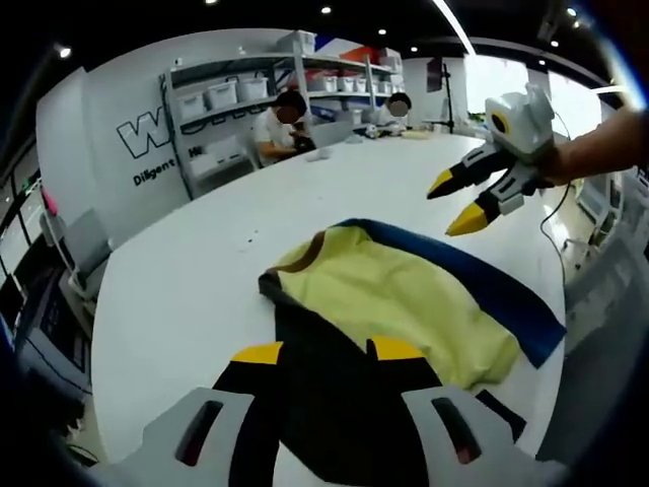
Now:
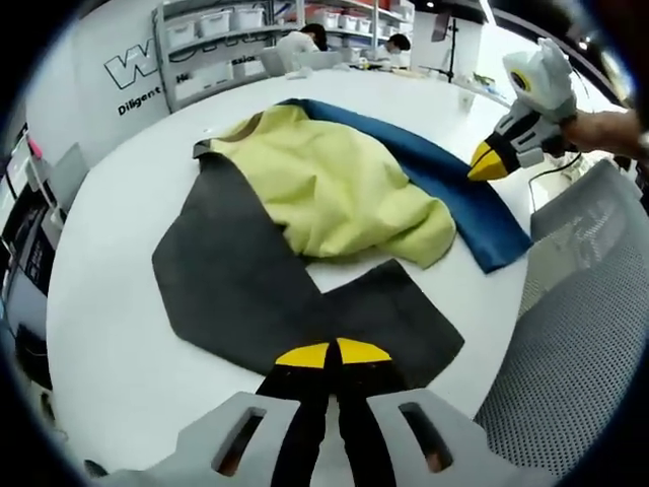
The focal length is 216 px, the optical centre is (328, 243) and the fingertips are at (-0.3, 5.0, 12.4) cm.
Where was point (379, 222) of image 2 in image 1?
[473, 367]
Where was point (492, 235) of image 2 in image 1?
[539, 335]
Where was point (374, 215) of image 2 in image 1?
[470, 362]
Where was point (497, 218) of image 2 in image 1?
[541, 319]
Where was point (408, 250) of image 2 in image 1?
[491, 377]
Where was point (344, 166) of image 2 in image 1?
[431, 309]
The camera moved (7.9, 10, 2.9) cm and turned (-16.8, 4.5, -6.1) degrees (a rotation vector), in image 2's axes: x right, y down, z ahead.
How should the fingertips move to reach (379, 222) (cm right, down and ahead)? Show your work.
Same point in image 1: (473, 367)
Lens distortion: too large to triangulate
Depth by eye ≈ 14.8 cm
Right of the camera = (x - centre x) × depth / focal length = (379 - 328) × 14.8 / 216 = 3.5 cm
Down from the camera = (y - centre y) × depth / focal length = (222 - 243) × 14.8 / 216 = -1.4 cm
Offset = (right, down, depth) - fingertips = (3.5, -1.4, 14.8) - (-0.3, 5.0, 12.4) = (3.8, -6.4, 2.4) cm
Between the fingers? no
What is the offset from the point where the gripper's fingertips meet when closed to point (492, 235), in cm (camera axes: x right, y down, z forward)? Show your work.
Same point in image 1: (539, 335)
Lens distortion: too large to triangulate
Depth by eye ≈ 17.4 cm
Right of the camera ≈ 16.8 cm
Down from the camera ≈ -0.7 cm
Offset = (right, down, depth) - fingertips = (16.8, -0.7, 17.4) - (-0.3, 5.0, 12.4) = (17.1, -5.7, 5.0) cm
Between the fingers? no
